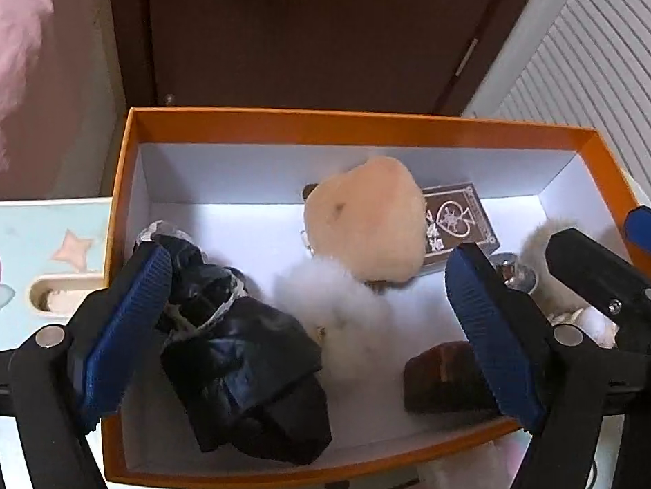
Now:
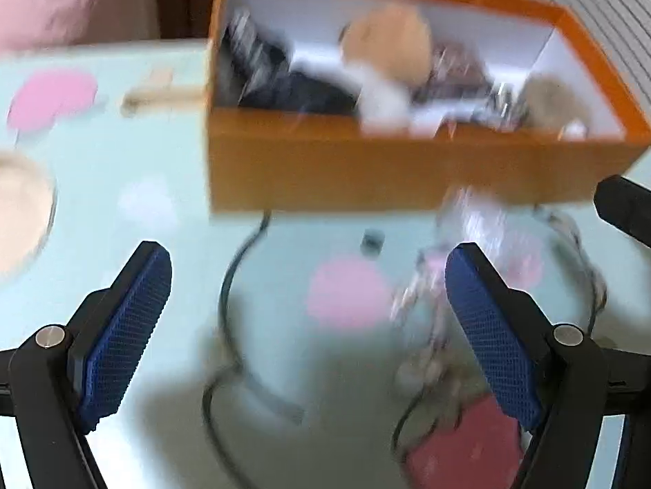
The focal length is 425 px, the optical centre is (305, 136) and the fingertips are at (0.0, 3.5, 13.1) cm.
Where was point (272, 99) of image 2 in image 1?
[207, 354]
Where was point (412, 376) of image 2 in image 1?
out of view
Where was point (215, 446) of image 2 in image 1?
out of view
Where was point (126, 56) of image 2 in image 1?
[36, 215]
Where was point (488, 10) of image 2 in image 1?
[496, 148]
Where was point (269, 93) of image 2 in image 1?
[203, 344]
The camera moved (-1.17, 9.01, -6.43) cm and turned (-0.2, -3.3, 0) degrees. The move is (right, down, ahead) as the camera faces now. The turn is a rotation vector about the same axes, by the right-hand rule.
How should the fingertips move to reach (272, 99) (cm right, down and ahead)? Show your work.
In image 1: (207, 354)
Lens distortion: too large to triangulate
Depth by eye ≈ 18.5 cm
Right of the camera = (x − centre x) × depth / focal length = (272 − 305) × 18.5 / 425 = -1.4 cm
Down from the camera = (y − centre y) × depth / focal length = (99 − 136) × 18.5 / 425 = -1.6 cm
From the fingertips = (right, down, depth) − fingertips = (-1.4, -1.6, 18.5) − (0.0, 3.5, 13.1) = (-1.4, -5.1, 5.4) cm
Between the fingers? no
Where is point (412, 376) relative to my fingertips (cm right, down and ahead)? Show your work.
In image 1: out of view, so can't triangulate
Depth by eye ≈ 14.4 cm
Right of the camera ≈ 4.2 cm
Down from the camera ≈ 9.4 cm
From the fingertips = (right, down, depth) − fingertips = (4.2, 9.4, 14.4) − (0.0, 3.5, 13.1) = (4.2, 5.9, 1.3) cm
Between the fingers? no
